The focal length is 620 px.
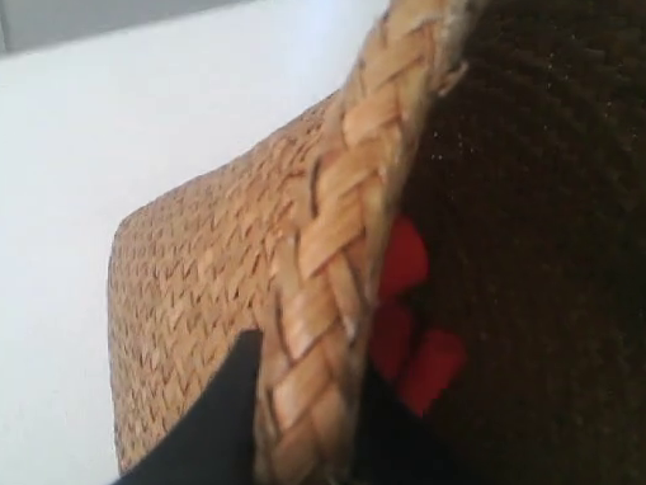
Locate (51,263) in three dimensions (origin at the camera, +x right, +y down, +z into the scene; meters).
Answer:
(-0.209, 0.016, 0.474)

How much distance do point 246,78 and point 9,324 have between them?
341 millimetres

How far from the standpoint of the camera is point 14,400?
41.0 centimetres

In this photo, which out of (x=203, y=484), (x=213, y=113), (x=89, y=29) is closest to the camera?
(x=203, y=484)

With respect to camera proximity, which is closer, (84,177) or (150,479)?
(150,479)

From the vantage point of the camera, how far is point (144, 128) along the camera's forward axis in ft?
1.883

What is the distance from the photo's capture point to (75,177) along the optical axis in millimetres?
526

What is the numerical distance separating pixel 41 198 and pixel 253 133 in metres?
0.202

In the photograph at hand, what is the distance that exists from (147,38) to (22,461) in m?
0.439

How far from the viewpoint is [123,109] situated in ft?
1.915

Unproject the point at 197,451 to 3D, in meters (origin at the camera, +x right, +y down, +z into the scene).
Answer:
(-0.015, 0.025, 0.077)

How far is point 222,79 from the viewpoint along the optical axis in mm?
637

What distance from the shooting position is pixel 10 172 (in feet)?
1.686

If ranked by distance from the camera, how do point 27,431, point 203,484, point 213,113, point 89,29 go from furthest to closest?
1. point 89,29
2. point 213,113
3. point 27,431
4. point 203,484

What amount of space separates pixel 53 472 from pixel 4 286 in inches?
5.69

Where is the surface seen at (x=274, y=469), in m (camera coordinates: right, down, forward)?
(-0.006, 0.025, 0.072)

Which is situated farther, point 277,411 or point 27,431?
point 27,431

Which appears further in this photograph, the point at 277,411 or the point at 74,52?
the point at 74,52

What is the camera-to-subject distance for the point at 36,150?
533 millimetres

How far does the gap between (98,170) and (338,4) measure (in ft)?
1.266

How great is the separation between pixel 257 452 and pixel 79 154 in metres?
0.518

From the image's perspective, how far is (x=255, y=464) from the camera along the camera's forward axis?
75 millimetres

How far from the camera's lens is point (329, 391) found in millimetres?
74
